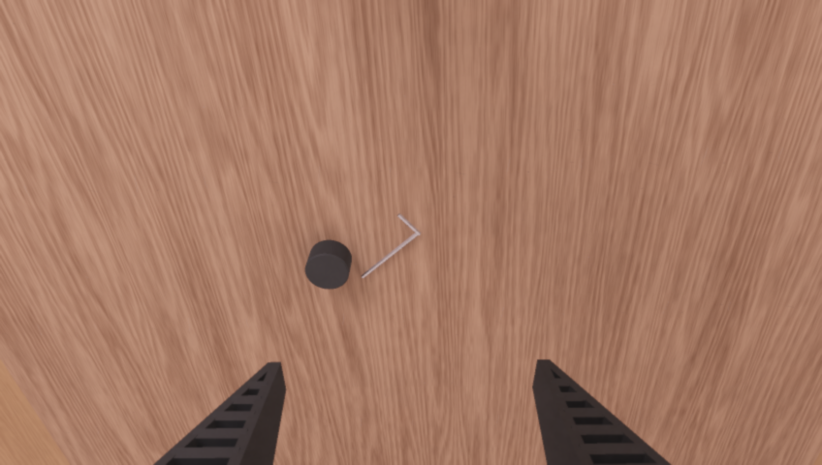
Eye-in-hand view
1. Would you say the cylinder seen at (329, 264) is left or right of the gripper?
Easy: left.
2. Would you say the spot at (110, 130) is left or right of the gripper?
Easy: left.
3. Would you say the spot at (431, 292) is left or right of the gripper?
Easy: right.
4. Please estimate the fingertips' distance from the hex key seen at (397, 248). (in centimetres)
Distance is 31.8 cm.
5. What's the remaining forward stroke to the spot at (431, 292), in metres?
Around 0.283 m to go.
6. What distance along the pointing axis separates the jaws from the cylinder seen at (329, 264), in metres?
Close to 0.261 m.
